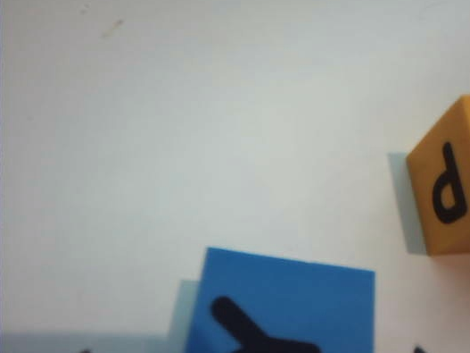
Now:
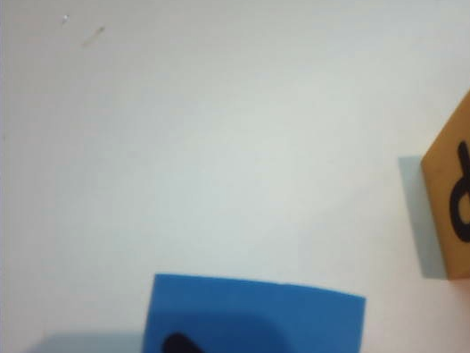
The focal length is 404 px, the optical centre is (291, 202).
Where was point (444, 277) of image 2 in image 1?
[425, 253]
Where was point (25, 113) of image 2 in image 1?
[49, 98]
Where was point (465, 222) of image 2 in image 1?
[447, 207]
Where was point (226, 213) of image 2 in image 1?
[242, 196]
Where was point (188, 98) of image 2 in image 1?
[204, 92]
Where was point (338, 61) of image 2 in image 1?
[336, 66]
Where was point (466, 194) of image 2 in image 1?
[449, 184]
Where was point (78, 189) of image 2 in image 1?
[105, 170]
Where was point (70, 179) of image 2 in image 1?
[98, 161]
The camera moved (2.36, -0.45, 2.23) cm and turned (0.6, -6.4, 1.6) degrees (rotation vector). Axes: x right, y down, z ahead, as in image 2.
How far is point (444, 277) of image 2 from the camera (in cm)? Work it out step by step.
Match in image 1: (425, 253)
Lens distortion: small
With the camera's turn undone = (425, 253) rotated by (-0.6, 6.4, -1.6) degrees = (479, 255)
Parallax in x = 479 - 444 = 35 px
Pixels from centre = 479 - 291 = 188 px
Depth = (focal length · move right - pixels from centre · move ahead) / parallax = (404 · 2.36 - 188 · 2.23) / 35 = (953.44 - 419.24) / 35 = 534.2 / 35 = 15.3 cm
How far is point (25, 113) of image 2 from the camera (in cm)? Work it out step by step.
Match in image 1: (49, 98)
Lens distortion: small
With the camera's turn undone = (49, 98) rotated by (-0.6, 6.4, -1.6) degrees = (105, 114)
Parallax in x = 105 - 25 = 80 px
Pixels from centre = 105 - 291 = -186 px
Depth = (focal length · move right - pixels from centre · move ahead) / parallax = (404 · 2.36 - (-186) · 2.23) / 80 = (953.44 - (-414.78)) / 80 = 1368.22 / 80 = 17.1 cm
